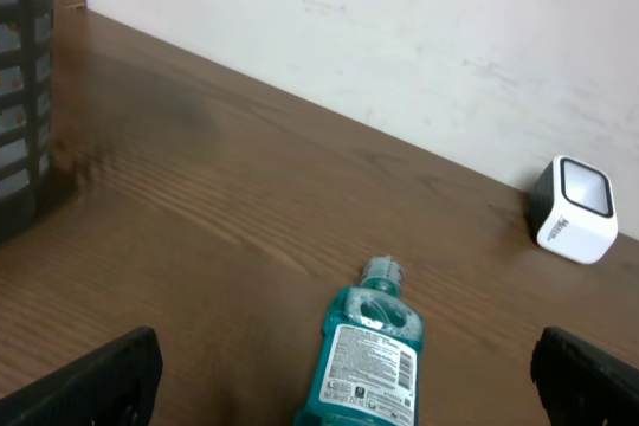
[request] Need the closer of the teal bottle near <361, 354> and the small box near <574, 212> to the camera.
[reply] the teal bottle
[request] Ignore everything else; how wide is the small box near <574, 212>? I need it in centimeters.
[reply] 12.9 cm
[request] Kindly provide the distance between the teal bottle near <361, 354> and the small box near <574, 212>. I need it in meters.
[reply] 0.357 m
